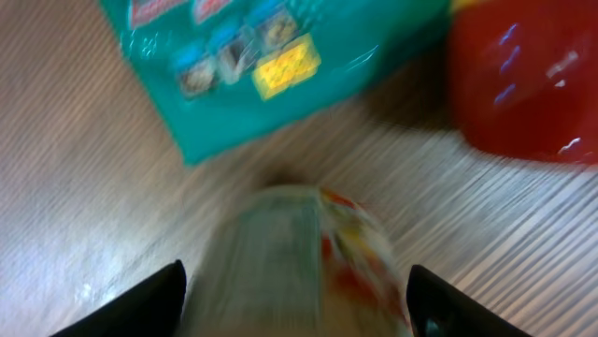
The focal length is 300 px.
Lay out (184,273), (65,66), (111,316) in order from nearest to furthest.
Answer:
(111,316)
(184,273)
(65,66)

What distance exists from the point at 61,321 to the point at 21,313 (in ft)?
0.06

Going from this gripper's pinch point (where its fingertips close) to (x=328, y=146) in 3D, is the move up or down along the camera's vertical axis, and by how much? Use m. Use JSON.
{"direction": "up", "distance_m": 0.044}

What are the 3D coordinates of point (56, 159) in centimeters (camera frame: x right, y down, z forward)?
(-10.5, -0.3, 13.1)

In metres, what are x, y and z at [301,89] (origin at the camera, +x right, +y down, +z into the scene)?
(0.002, -0.030, 0.115)

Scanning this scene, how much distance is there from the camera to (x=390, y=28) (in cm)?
11.2

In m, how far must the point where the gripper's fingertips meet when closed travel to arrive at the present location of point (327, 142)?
0.06

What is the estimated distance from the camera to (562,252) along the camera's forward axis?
0.14m

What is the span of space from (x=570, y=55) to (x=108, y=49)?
162 mm

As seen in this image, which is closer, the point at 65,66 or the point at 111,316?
the point at 111,316

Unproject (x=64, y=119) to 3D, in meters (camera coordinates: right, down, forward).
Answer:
(-0.099, -0.021, 0.128)

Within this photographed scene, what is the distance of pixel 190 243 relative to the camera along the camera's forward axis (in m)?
0.14

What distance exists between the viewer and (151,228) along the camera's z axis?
5.35 inches

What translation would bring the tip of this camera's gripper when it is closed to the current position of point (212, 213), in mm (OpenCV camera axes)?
(-37, -14, 41)

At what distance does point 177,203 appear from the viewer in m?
0.14

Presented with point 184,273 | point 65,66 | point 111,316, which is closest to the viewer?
point 111,316

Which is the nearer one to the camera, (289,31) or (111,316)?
(111,316)

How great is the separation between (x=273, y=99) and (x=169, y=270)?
69mm

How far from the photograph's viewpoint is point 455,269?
0.461ft

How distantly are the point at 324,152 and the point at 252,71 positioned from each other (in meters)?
0.04

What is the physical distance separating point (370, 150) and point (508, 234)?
7.6 centimetres

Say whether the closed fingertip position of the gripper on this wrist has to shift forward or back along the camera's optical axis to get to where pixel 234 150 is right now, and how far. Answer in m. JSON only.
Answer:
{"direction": "forward", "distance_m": 0.036}

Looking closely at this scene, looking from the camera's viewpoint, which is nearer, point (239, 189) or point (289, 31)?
point (289, 31)

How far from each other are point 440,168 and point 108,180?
0.480ft

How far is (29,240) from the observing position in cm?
13.6

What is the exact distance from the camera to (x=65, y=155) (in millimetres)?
131

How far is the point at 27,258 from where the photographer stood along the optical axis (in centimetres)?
13.7
